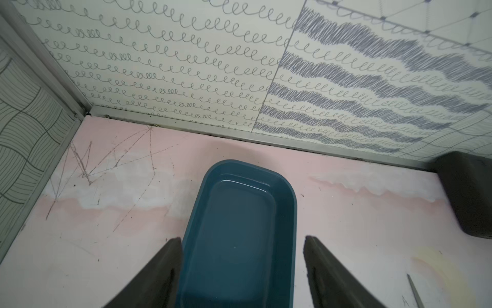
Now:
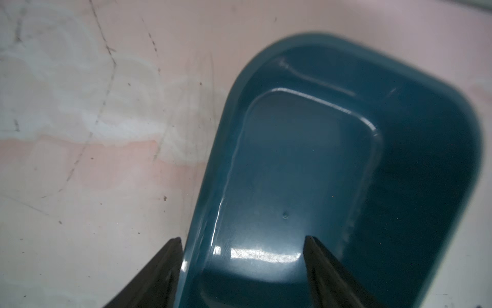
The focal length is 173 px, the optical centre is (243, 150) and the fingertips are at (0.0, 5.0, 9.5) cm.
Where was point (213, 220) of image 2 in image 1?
[192, 253]
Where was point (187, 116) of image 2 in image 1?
[184, 194]
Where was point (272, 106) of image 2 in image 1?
[223, 187]
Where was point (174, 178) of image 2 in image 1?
[173, 227]
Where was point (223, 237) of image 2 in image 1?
[197, 266]
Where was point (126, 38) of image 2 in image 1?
[161, 164]
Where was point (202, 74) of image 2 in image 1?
[192, 176]
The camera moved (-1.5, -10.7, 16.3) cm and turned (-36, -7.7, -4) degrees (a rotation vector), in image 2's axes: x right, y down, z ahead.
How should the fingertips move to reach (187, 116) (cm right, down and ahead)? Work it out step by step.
Match in image 1: (184, 194)
Lens distortion: small, but non-square pixels can throw off triangulation
Depth: about 14.7 cm
Right of the camera: about -4.8 cm
Down from the camera: about -2.7 cm
Offset = (right, down, depth) - fingertips = (-4.8, -2.7, 14.7) - (0.0, 5.0, 9.5) = (-4.8, -7.7, 5.2) cm
Between the fingers? no
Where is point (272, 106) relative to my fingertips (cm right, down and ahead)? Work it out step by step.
Match in image 1: (223, 187)
Lens distortion: small, but non-square pixels can throw off triangulation
Depth: about 15.0 cm
Right of the camera: about 2.5 cm
Down from the camera: about -3.5 cm
Offset = (right, down, depth) - fingertips = (2.5, -3.5, 15.0) - (0.0, 5.0, 9.5) = (2.5, -8.5, 5.5) cm
Between the fingers? no
